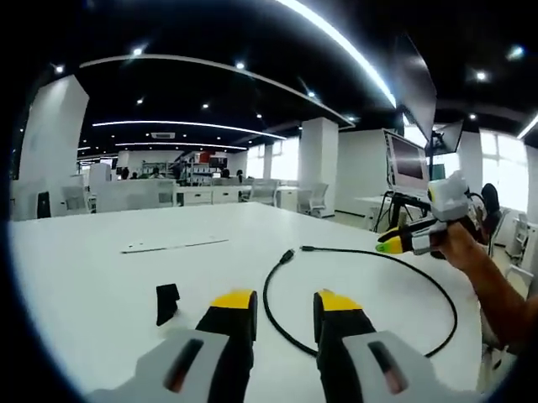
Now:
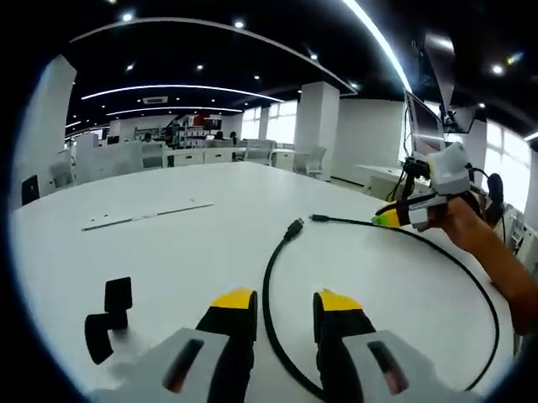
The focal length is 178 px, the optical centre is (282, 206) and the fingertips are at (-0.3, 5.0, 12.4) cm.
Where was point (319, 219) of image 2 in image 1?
[307, 249]
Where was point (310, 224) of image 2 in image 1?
[300, 253]
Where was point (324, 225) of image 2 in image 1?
[312, 253]
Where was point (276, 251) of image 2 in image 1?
[274, 270]
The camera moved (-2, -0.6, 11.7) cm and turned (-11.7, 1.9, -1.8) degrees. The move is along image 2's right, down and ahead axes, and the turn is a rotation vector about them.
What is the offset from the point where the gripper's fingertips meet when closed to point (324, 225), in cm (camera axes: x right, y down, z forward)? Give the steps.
Match in image 1: (312, 253)
Lens distortion: small
With the camera's turn undone = (312, 253) rotated by (11.7, -1.9, 1.8) degrees = (304, 216)
Shift in x = 304 - 324 = -20 px
Pixels from centre = 304 - 282 = 22 px
Depth = (focal length * move right - pixels from centre * move ahead) / shift = (178 * (-2) - 22 * 11.7) / (-20) = (-356 - 257.4) / (-20) = -613.4 / (-20) = 30.7 cm
Right of the camera: about 7.5 cm
Down from the camera: about 3.3 cm
From the fingertips = (right, down, depth) - fingertips = (7.5, 3.3, 30.7) - (-0.3, 5.0, 12.4) = (7.8, -1.7, 18.3) cm
Between the fingers? no
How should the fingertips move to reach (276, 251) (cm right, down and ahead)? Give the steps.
Match in image 1: (274, 270)
Lens distortion: too large to triangulate
Depth by eye: about 20.8 cm
Right of the camera = (x - centre x) * depth / focal length = (276 - 282) * 20.8 / 178 = -0.7 cm
Down from the camera = (y - centre y) * depth / focal length = (251 - 206) * 20.8 / 178 = 5.3 cm
From the fingertips = (right, down, depth) - fingertips = (-0.7, 5.3, 20.8) - (-0.3, 5.0, 12.4) = (-0.4, 0.3, 8.4) cm
Between the fingers? no
